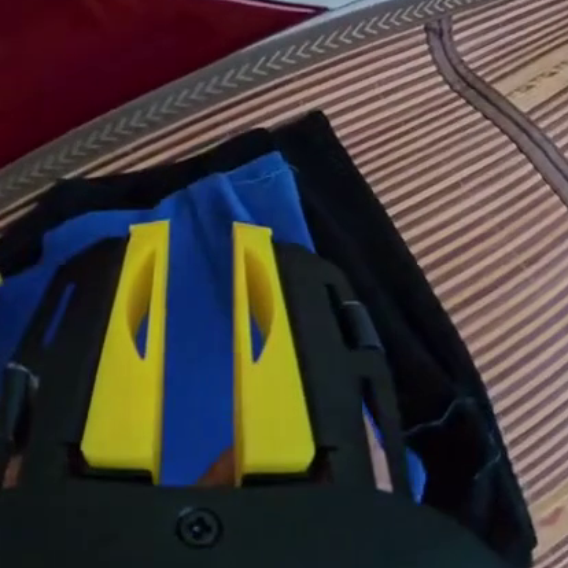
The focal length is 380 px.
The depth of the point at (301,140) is 28 cm.
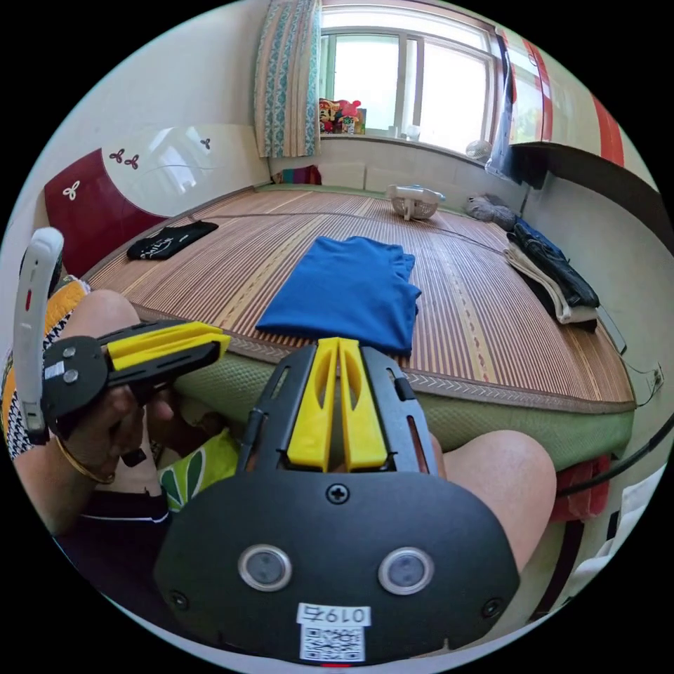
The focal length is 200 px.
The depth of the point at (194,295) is 46 cm.
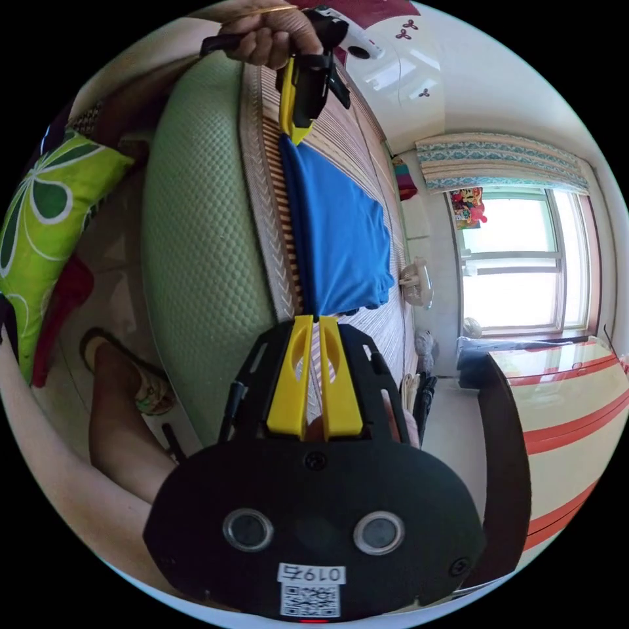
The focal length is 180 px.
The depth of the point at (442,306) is 191 cm.
